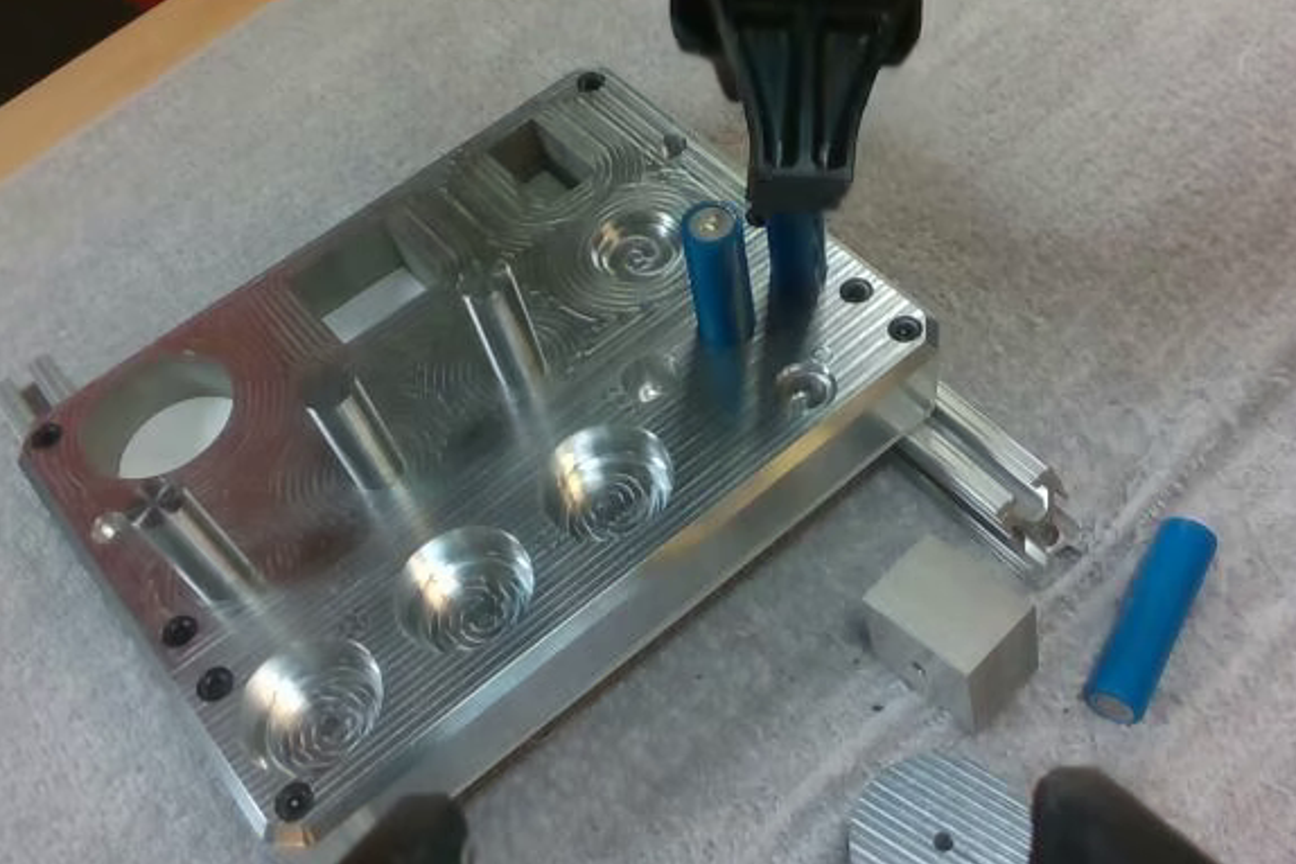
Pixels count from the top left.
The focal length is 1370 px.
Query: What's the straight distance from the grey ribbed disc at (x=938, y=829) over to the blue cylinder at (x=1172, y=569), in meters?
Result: 0.112 m
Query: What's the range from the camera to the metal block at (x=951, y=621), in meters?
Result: 0.387 m
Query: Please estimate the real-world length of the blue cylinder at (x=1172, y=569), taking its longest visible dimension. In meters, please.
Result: 0.067 m
